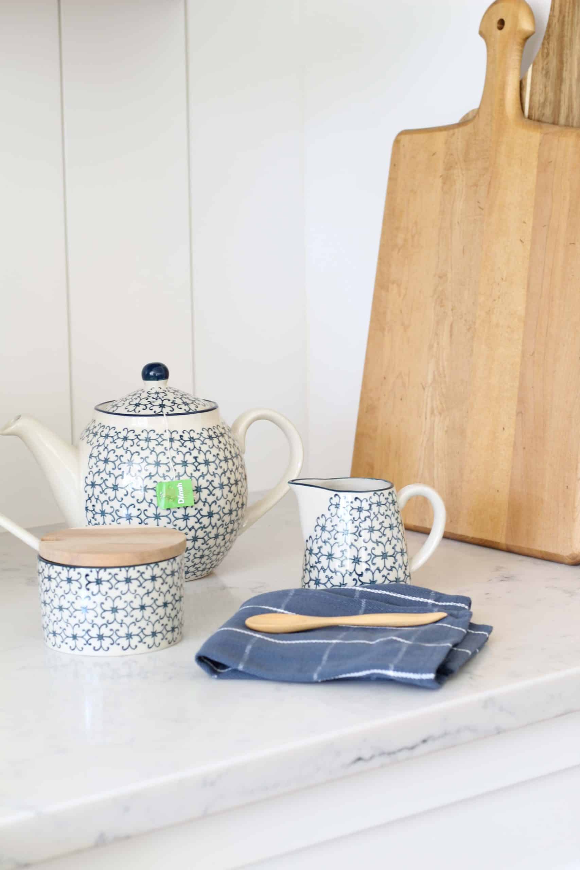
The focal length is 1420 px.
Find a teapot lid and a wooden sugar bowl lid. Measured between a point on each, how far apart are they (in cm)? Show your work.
Teapot lid: pixel (156, 398), depth ≈ 118.5 cm
Wooden sugar bowl lid: pixel (111, 546), depth ≈ 103.7 cm
Offset in the image plane ≈ 11.4 cm
Depth offset = 118.5 - 103.7 = 14.8 cm
Straight-line distance = √(offset in the image plane² + depth offset²) = √(11.4² + 14.8²) = 18.7 cm
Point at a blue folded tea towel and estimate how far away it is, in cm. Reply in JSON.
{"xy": [347, 643], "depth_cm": 99.1}
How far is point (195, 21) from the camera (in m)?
1.55
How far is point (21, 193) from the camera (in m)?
1.43
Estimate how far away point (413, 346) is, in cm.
141.1
